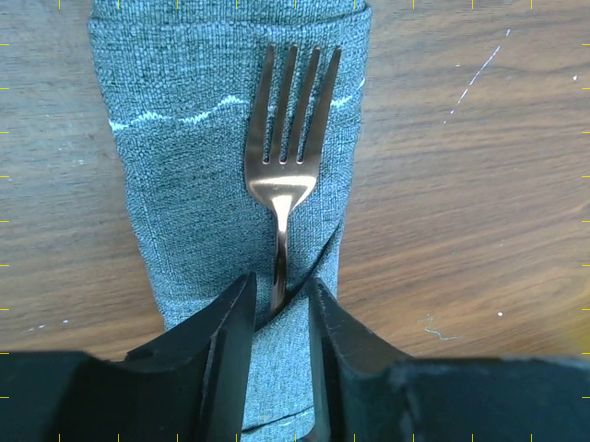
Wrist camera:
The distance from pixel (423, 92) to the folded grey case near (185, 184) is 10.7 cm.
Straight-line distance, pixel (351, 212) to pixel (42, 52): 13.4 cm.
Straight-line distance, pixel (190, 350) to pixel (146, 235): 6.8 cm.
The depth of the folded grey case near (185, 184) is 12.4 cm.
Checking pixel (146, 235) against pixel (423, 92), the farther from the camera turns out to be pixel (423, 92).
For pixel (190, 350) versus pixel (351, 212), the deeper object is pixel (351, 212).
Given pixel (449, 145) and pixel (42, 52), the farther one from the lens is pixel (449, 145).
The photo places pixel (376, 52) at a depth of 13.9 cm.
